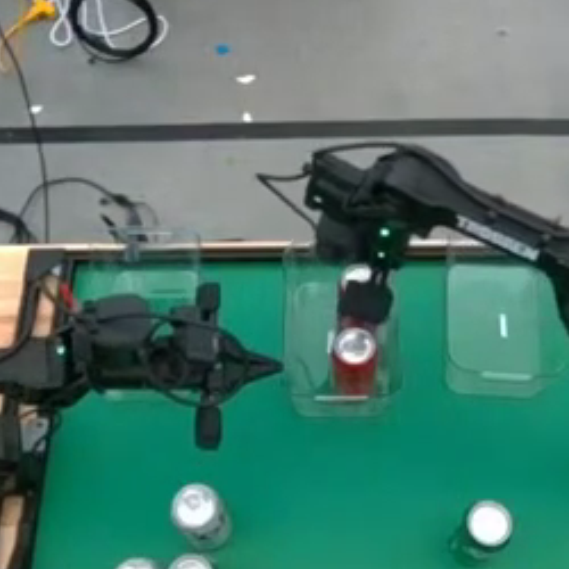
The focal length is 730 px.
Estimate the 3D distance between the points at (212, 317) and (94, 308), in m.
0.158
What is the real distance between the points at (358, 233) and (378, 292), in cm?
7.7
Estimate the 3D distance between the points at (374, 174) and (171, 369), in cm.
30.9
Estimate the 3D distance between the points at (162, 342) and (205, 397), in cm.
7.7
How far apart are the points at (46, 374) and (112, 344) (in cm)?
9.8
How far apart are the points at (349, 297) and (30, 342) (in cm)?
37.0
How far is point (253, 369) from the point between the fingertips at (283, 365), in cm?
3.9
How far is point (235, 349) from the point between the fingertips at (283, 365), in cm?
6.2
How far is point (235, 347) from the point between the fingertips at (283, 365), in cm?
6.2
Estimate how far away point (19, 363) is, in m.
0.758
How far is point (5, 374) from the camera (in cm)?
74.9
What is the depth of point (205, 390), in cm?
81.8
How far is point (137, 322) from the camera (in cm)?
72.9
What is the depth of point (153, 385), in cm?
80.7
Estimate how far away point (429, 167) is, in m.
0.751
